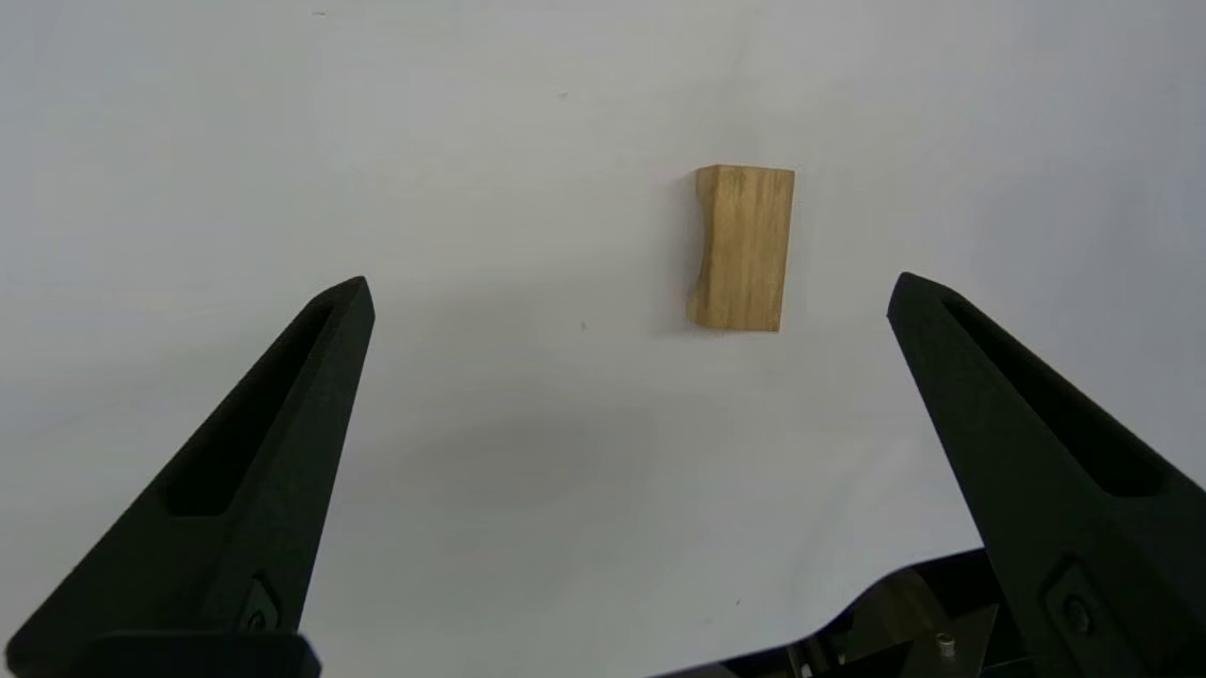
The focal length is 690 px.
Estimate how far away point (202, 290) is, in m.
0.258
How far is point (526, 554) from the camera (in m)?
0.291
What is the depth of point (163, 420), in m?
0.264
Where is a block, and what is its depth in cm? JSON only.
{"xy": [744, 192], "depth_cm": 24.4}
